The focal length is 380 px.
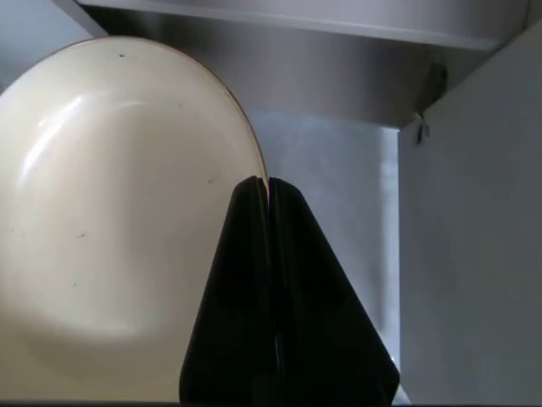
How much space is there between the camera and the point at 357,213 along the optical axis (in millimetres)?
733

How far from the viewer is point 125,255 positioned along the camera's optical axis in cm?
17.1

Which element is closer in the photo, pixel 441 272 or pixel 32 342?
pixel 32 342

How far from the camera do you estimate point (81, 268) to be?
170 mm

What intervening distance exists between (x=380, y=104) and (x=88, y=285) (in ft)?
1.78

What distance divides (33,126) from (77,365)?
111mm

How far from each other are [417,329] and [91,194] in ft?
1.56

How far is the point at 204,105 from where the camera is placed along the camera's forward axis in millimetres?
160

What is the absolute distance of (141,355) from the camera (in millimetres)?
159

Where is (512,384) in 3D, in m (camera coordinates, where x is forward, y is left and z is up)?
(0.290, -0.174, -0.131)

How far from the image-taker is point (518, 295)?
0.925 feet

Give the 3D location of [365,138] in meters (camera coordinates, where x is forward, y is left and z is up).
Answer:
(0.733, -0.175, 0.123)

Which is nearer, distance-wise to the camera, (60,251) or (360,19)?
(60,251)

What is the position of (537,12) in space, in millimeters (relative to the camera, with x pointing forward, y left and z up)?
(291, -193, 139)

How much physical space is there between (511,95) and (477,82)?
6.7 centimetres

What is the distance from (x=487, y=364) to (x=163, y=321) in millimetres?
290

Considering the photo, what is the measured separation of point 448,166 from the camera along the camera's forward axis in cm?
41.9

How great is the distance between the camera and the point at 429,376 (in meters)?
0.47

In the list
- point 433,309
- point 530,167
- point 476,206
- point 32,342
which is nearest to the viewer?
point 32,342

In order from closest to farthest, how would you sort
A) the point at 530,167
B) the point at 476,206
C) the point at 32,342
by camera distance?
the point at 32,342 < the point at 530,167 < the point at 476,206

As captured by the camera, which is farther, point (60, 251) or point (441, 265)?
point (441, 265)

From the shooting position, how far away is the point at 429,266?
1.563 feet

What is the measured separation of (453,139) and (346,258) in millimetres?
370
